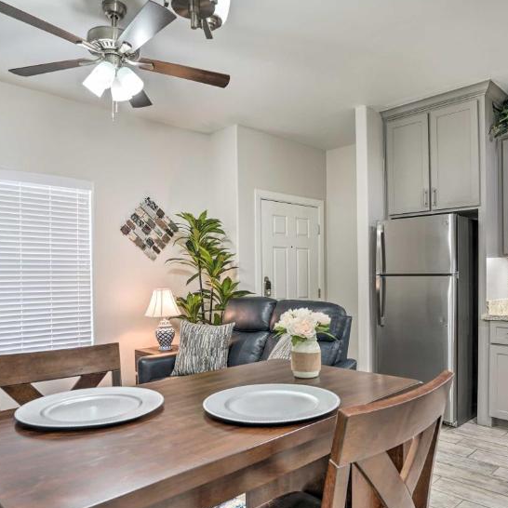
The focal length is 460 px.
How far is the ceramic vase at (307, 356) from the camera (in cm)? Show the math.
Edges: (305, 339), (305, 378)
True span ≈ 14.2 cm
Span in the image = 378 - 339 = 39 px
Distance from the camera = focal length · true span / span in the image = 460 · 14.2 / 39 = 167.5 cm
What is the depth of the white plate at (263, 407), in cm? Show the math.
Edges: (202, 404), (340, 404)
True span ≈ 38.5 cm
Span in the image = 340 - 202 = 138 px
Distance from the camera = focal length · true span / span in the image = 460 · 38.5 / 138 = 128.3 cm
